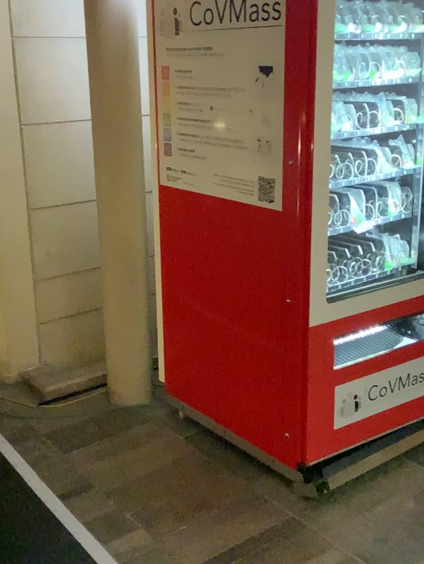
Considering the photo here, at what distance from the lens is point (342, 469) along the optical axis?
282cm

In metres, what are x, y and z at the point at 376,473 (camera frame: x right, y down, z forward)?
(0.62, 0.72, 2.84)

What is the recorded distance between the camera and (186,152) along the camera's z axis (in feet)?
9.32

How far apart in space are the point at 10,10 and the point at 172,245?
51.7 inches

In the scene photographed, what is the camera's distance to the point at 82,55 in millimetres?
3396

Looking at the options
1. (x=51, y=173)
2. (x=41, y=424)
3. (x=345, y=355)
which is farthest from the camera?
(x=51, y=173)

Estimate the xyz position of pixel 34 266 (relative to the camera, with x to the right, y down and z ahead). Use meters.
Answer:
(-0.88, -0.08, 3.62)

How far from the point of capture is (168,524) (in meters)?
2.56

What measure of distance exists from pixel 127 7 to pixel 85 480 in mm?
1846

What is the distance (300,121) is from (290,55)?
0.21 m

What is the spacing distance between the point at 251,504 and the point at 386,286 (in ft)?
3.08

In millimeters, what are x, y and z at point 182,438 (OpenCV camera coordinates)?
(-124, 664, 3152)

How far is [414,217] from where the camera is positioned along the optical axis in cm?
383

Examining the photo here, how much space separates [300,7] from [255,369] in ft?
4.29

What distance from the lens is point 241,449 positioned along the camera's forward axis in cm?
299

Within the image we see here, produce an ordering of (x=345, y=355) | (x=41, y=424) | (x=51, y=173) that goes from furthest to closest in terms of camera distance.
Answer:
1. (x=51, y=173)
2. (x=41, y=424)
3. (x=345, y=355)

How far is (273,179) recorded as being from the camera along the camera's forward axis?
2505 mm

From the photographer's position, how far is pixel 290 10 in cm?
223

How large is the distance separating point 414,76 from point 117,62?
1641 mm

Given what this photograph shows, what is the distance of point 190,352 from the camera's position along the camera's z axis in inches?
122

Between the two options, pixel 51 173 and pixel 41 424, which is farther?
pixel 51 173

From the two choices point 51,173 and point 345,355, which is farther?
point 51,173
